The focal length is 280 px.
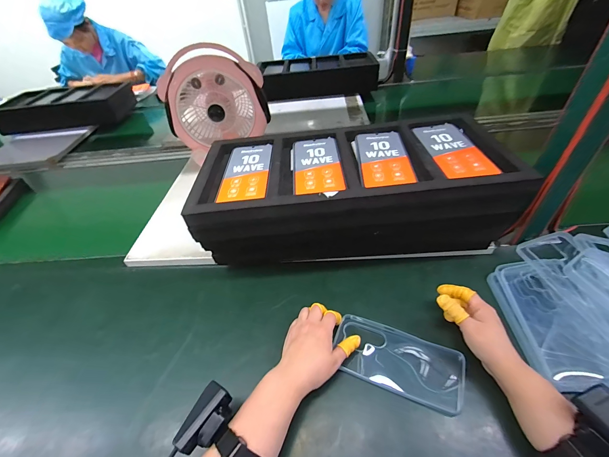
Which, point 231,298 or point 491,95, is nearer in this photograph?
point 231,298

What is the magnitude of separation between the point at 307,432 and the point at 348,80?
3.642ft

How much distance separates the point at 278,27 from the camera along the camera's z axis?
6.443 feet

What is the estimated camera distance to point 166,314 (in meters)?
0.49

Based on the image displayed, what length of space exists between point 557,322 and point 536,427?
20.8cm

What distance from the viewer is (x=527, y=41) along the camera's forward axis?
1.39 meters

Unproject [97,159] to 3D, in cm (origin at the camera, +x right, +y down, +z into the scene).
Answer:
(-69.2, -23.2, 94.0)

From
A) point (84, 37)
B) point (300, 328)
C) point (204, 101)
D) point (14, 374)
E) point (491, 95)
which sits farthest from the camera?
point (491, 95)

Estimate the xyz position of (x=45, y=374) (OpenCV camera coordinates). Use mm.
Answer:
(-397, 224, 431)

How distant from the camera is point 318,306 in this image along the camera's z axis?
421 millimetres

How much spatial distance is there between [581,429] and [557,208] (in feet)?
1.03

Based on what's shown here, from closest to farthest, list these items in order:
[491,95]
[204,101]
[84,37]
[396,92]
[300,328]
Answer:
[300,328]
[204,101]
[396,92]
[84,37]
[491,95]

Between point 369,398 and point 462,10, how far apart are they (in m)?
2.42

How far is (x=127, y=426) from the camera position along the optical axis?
1.236 feet

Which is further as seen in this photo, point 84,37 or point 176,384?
point 84,37

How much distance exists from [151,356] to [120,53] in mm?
1745

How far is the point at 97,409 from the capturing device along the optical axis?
393mm

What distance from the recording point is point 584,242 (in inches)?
15.50

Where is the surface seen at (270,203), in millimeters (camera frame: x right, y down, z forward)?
(-47, -35, 388)

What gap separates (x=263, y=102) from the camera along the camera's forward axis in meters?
0.72

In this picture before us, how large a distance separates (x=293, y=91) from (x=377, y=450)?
45.73 inches

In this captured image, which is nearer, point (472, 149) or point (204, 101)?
point (472, 149)

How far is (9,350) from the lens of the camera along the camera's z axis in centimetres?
46.5
